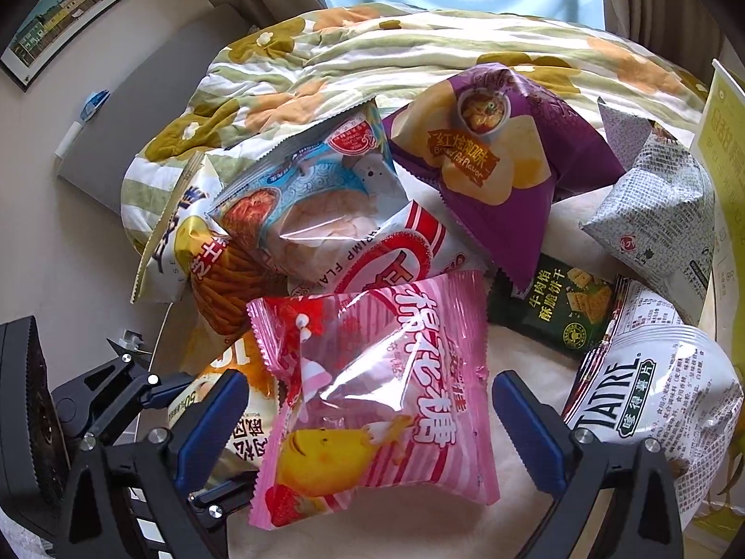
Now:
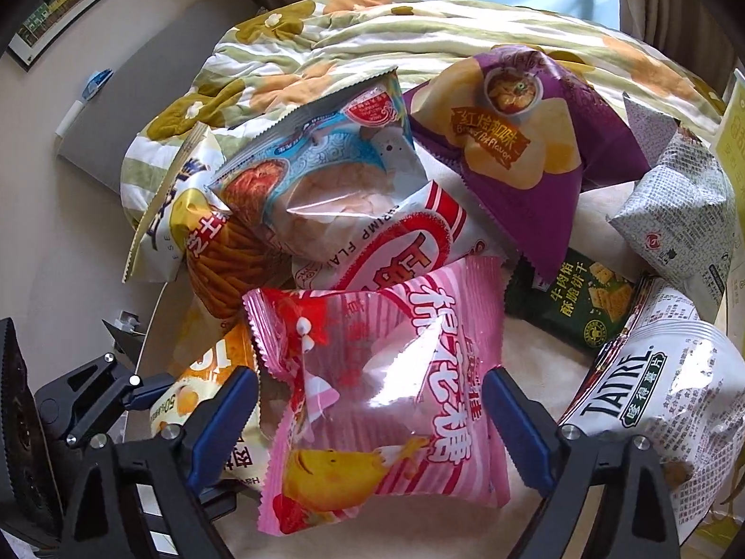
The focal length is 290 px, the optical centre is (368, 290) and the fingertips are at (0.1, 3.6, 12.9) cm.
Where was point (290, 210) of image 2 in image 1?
[283, 236]
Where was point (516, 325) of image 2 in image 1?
[497, 332]
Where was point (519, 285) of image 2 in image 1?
[498, 295]
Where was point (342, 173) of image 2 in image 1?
[328, 199]
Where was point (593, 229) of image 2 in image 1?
[572, 235]
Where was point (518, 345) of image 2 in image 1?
[499, 350]
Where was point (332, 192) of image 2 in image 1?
[319, 218]
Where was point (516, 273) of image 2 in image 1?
[495, 284]
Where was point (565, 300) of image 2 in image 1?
[543, 306]
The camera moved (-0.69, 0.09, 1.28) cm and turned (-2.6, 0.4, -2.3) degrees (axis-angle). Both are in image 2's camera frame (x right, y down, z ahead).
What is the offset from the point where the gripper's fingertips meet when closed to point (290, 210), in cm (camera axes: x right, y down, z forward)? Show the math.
Same point in image 1: (283, 236)
Lens distortion: small
Without the rotation = (283, 236) rotated by (2.6, -0.4, 2.3) degrees = (282, 219)
Disparity in y = 219 - 210 = 9 px, too small to triangulate
Depth ≈ 11.0 cm
Right of the camera ≈ -3.1 cm
Down from the camera ≈ -3.2 cm
Offset = (right, down, depth) - fingertips = (-3.1, -3.2, 11.0) - (0.1, 3.6, 12.9) = (-3.2, -6.8, -1.9) cm
Would closing now pinch that exact spot? no
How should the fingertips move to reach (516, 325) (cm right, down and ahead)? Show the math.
Same point in image 1: (497, 332)
Lens distortion: too large to triangulate
Depth ≈ 12.3 cm
Right of the camera ≈ 6.9 cm
Down from the camera ≈ 1.7 cm
Offset = (right, down, depth) - fingertips = (6.9, 1.7, 12.3) - (0.1, 3.6, 12.9) = (6.8, -1.9, -0.6) cm
Would closing now pinch that exact spot? no
